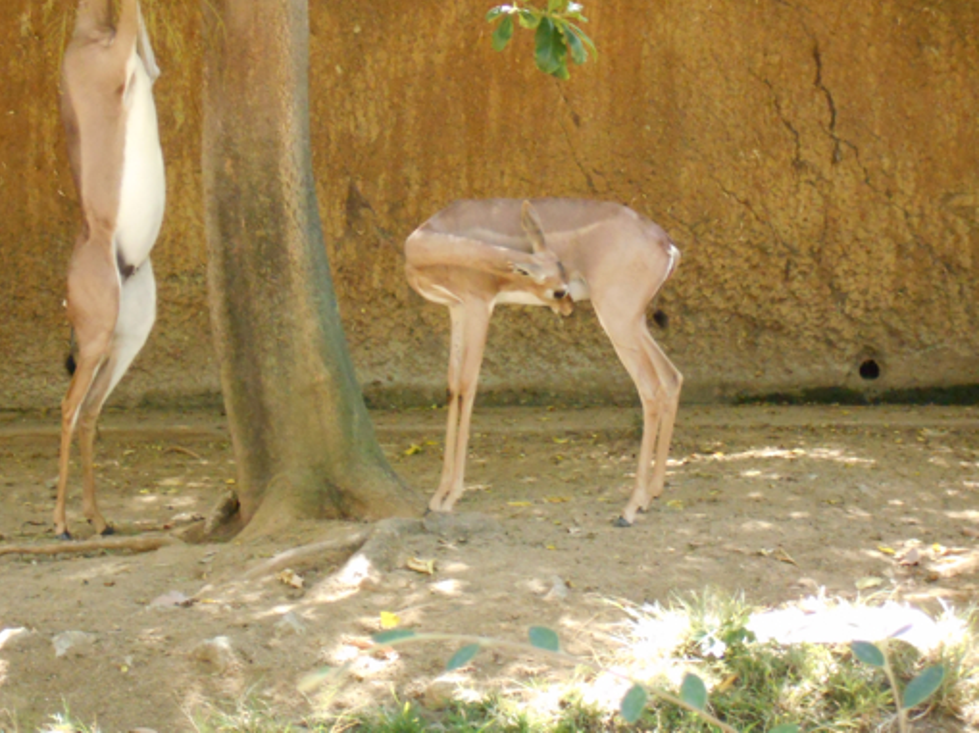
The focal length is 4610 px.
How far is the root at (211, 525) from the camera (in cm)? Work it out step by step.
Endpoints: (178, 538), (237, 494)
Real span: about 20.2 cm
Span in the image = sqrt((237 - 178)^2 + (538 - 494)^2) = 74 px
Depth = focal length * real span / span in the image = 4610 * 20.2 / 74 = 1258.4 cm
